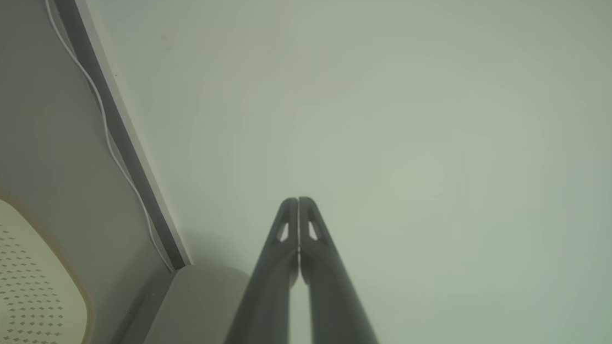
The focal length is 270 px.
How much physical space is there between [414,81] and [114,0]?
0.656 m

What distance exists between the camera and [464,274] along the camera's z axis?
86.7cm

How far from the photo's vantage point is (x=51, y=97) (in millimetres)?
522

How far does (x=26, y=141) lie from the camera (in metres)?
0.464

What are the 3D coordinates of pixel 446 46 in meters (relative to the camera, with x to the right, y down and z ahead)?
(0.289, -0.259, 0.562)

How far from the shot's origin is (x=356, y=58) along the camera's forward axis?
58.2cm

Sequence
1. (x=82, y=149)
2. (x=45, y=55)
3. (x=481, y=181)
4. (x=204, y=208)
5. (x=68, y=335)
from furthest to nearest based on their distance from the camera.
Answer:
(x=204, y=208), (x=481, y=181), (x=82, y=149), (x=45, y=55), (x=68, y=335)

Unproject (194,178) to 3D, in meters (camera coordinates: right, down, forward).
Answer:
(-0.313, 0.018, 0.755)

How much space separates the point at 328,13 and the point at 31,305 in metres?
0.728

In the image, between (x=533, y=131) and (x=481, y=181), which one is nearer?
(x=533, y=131)

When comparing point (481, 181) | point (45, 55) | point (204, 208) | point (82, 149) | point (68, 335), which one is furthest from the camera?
point (204, 208)

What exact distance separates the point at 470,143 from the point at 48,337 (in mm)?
911

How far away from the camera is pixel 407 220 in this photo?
787 mm

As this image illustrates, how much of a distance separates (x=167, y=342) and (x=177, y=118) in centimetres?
52.1

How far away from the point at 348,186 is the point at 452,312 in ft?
2.228

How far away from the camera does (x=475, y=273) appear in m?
0.863

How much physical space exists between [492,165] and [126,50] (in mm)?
919

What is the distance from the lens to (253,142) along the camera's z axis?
2.264ft

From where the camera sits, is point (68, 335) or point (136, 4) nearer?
point (68, 335)

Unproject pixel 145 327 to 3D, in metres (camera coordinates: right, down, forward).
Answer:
(-0.382, 0.370, 0.608)

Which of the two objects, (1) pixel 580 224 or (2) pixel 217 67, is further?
(1) pixel 580 224

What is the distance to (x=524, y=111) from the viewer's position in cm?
61.6

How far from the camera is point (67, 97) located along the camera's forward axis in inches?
22.03
